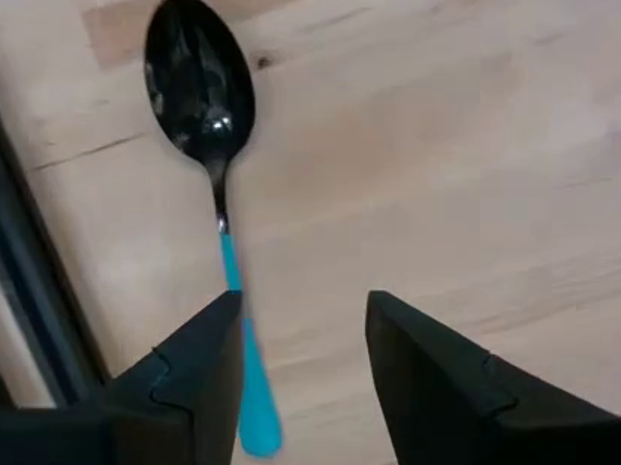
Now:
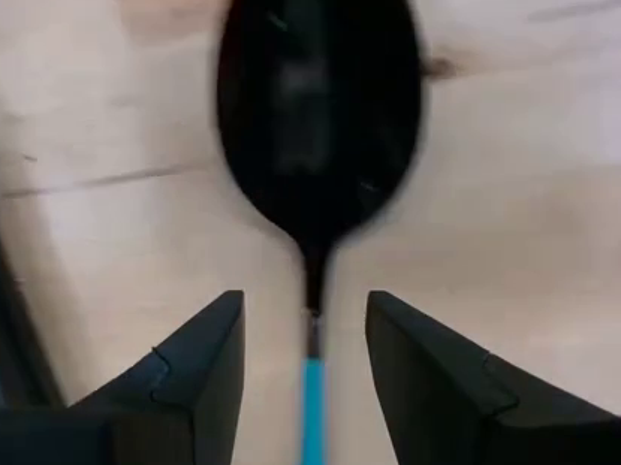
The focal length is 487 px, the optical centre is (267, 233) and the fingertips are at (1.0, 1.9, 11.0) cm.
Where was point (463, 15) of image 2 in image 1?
[269, 33]
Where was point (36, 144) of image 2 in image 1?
[54, 134]
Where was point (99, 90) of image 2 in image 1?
[87, 98]
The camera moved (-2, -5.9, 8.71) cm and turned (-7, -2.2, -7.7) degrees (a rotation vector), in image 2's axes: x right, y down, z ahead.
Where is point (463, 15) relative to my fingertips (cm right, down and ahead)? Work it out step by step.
Same point in image 1: (269, 33)
Lens distortion: small
Corrected for the turn = (269, 33) rotated by (7, 2.2, 7.7) degrees = (321, -37)
Parallax in x = 321 − 463 = -142 px
Pixels from centre = 321 − 267 = 54 px
Depth = (focal length × move right − pixels from centre × move ahead) / parallax = (487 × (-2) − 54 × 8.71) / (-142) = (-974 − 470.34) / (-142) = -1444.34 / (-142) = 10.2 cm
Right of the camera = (x − centre x) × depth / focal length = (463 − 267) × 10.2 / 487 = 4.1 cm
Down from the camera = (y − centre y) × depth / focal length = (15 − 233) × 10.2 / 487 = -4.6 cm
Offset = (right, down, depth) − fingertips = (4.1, -4.6, 10.2) − (1.0, 1.9, 11.0) = (3.1, -6.5, -0.8) cm
Is that point where the fingertips would close? no
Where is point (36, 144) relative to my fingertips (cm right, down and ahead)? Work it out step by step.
Same point in image 1: (54, 134)
Lens distortion: small
Corrected for the turn = (54, 134) rotated by (7, 2.2, 7.7) degrees = (88, 45)
Parallax in y = 45 − 144 = -99 px
Pixels from centre = 45 − 233 = -188 px
Depth = (focal length × move down − pixels from centre × move ahead) / parallax = (487 × (-5.9) − (-188) × 8.71) / (-99) = (-2873.3 − (-1637.48)) / (-99) = -1235.82 / (-99) = 12.5 cm
Right of the camera = (x − centre x) × depth / focal length = (36 − 267) × 12.5 / 487 = -5.9 cm
Down from the camera = (y − centre y) × depth / focal length = (144 − 233) × 12.5 / 487 = -2.3 cm
Offset = (right, down, depth) − fingertips = (-5.9, -2.3, 12.5) − (1.0, 1.9, 11.0) = (-6.9, -4.2, 1.5) cm
Is that point where the fingertips would close? no
